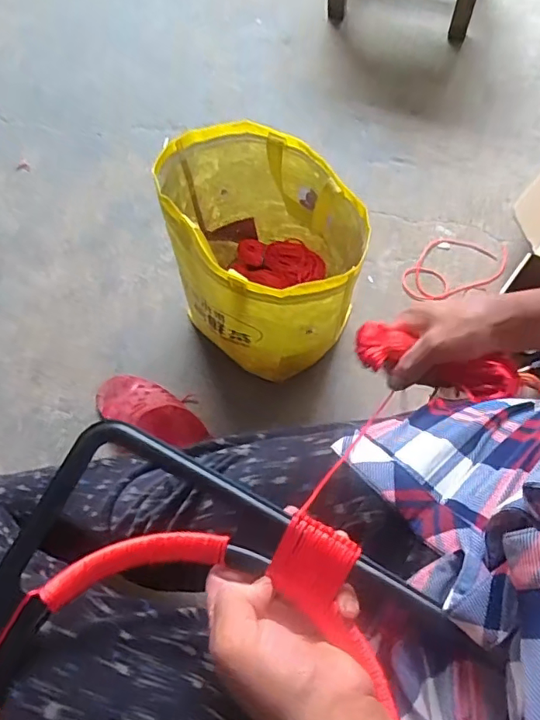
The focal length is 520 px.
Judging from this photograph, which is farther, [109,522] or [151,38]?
[151,38]

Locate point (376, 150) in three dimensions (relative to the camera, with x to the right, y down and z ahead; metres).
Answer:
(0.191, -0.366, 0.952)

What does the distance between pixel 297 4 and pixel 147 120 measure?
38.0 cm

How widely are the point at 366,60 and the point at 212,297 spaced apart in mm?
704

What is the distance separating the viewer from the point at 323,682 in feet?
0.85

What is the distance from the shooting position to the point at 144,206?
94.3 centimetres

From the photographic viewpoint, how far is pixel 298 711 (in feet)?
0.80

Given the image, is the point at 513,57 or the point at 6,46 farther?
the point at 6,46

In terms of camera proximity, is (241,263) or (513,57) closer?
(241,263)

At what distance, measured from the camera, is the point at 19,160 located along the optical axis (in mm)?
1032

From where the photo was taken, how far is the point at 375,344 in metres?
0.47

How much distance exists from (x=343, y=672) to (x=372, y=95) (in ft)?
3.35

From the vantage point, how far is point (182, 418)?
766 mm

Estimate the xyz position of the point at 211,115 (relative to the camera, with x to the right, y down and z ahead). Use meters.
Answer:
(-0.109, -0.462, 1.061)

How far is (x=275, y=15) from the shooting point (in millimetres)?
1097

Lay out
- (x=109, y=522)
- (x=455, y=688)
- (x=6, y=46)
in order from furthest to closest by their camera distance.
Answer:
1. (x=6, y=46)
2. (x=109, y=522)
3. (x=455, y=688)

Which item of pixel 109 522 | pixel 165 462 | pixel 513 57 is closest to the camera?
pixel 165 462

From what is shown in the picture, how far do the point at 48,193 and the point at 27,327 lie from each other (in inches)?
10.78

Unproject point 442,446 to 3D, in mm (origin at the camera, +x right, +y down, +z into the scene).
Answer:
(126, 64, 370)

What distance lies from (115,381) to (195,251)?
297mm

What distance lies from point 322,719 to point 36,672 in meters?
0.20

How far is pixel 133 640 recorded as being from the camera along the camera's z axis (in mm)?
358

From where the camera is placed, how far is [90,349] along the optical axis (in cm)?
85.2
